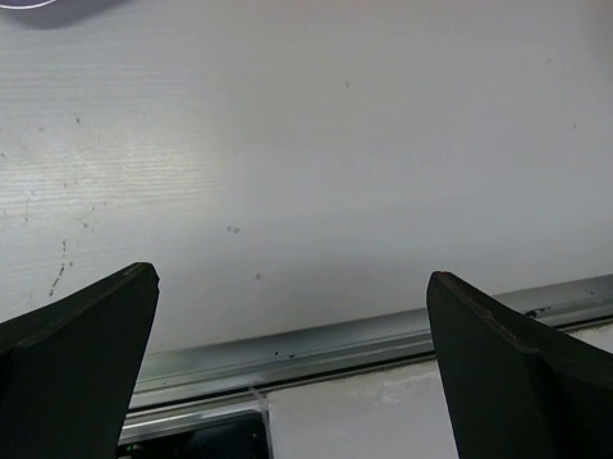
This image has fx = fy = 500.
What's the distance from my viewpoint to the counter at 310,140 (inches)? Maybe 15.1 inches.
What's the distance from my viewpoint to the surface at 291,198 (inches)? Maybe 15.1 inches.
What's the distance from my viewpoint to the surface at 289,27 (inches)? Maybe 14.8 inches.
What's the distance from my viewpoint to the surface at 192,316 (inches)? Maybe 14.6 inches.
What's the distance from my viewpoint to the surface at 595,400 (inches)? Maybe 2.4 inches.
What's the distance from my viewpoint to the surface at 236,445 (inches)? Maybe 14.9 inches.
